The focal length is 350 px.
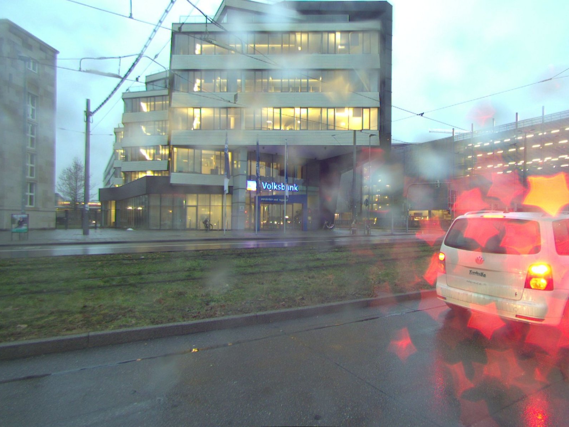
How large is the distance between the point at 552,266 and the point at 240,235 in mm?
18542

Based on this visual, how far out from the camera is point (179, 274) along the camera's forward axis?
8.28 m

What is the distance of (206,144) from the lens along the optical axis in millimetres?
36743

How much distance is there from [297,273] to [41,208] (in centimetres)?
3125

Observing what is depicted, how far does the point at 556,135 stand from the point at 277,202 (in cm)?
6338

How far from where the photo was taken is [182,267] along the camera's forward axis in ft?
30.9

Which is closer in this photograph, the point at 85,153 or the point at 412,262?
the point at 412,262

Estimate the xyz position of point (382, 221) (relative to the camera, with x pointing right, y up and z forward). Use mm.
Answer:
(21751, -1715, 76709)

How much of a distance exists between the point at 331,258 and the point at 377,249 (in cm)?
416

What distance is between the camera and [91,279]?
7.61 meters

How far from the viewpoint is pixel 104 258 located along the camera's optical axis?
11.1 m

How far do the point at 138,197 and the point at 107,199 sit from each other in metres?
15.7

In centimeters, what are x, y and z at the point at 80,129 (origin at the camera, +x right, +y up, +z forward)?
(-1368, 542, 2420)

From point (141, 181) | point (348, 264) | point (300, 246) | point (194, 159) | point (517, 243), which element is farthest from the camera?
point (141, 181)

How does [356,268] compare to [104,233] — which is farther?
[104,233]

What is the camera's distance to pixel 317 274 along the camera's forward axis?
7935mm

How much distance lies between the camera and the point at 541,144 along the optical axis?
237 ft

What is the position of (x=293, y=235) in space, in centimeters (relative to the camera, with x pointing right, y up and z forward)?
(66, -147, 2421)

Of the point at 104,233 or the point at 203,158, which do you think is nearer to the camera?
the point at 104,233

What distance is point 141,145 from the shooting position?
56.2 m

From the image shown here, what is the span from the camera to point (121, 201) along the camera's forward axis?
49474 mm

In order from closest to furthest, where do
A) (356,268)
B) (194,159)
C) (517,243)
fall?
(517,243) → (356,268) → (194,159)

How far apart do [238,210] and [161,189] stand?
9.04 m
